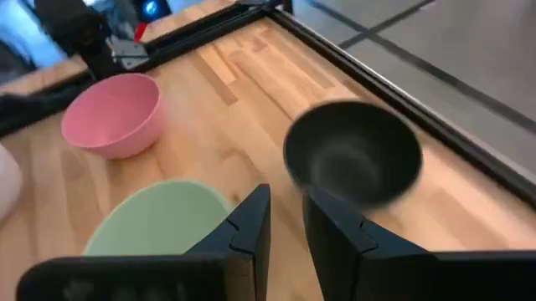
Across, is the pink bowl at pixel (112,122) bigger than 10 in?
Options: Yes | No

No

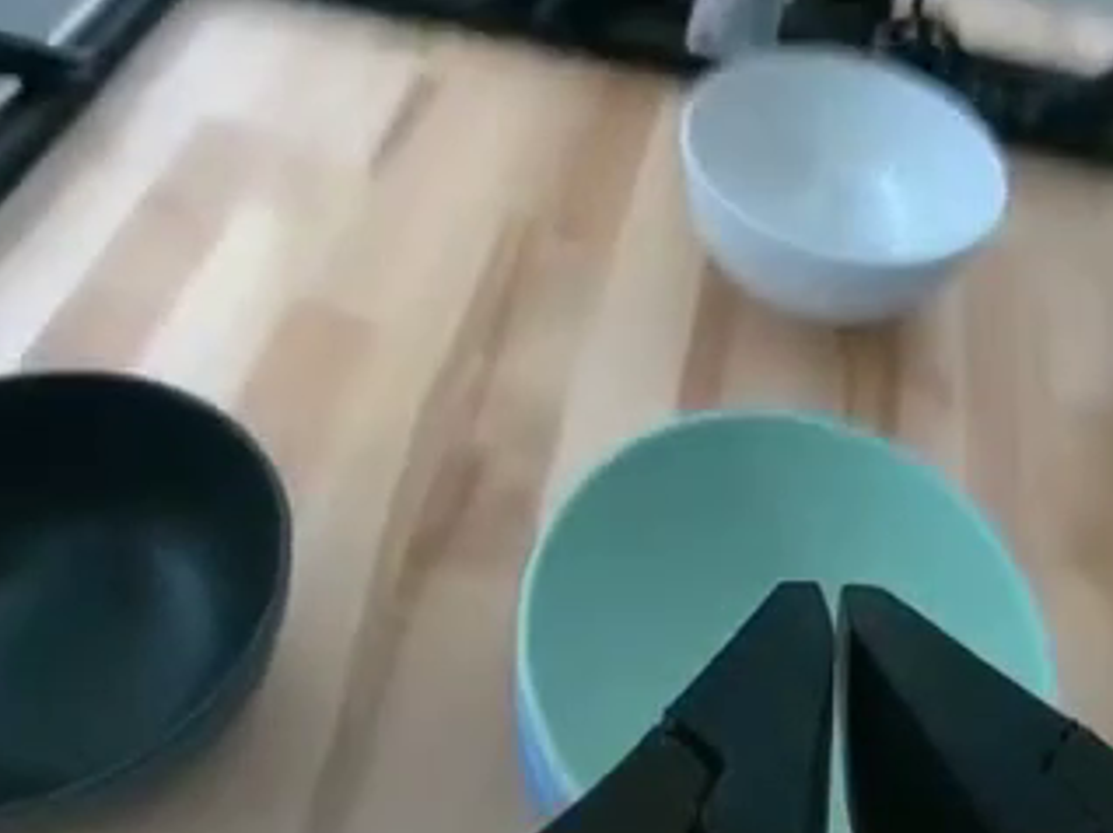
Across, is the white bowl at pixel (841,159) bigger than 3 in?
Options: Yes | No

Yes

